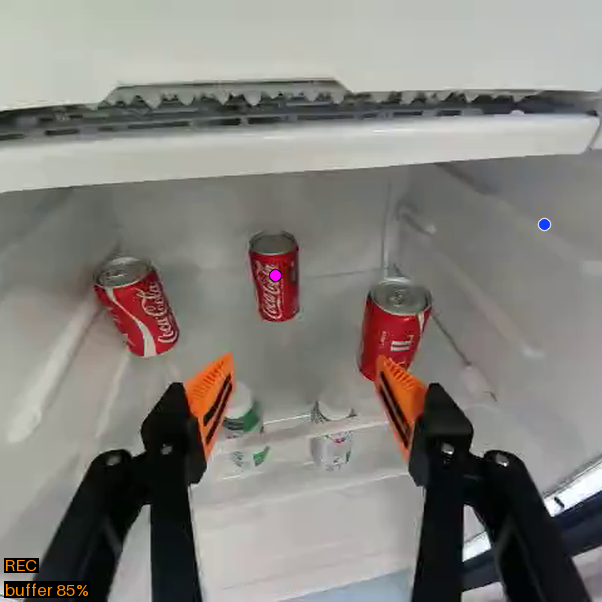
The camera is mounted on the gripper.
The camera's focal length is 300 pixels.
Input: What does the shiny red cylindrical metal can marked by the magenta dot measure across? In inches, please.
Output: 2.1 in
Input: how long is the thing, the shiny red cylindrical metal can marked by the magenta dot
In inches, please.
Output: 4.3 in
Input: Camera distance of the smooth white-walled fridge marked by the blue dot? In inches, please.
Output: 8.9 in
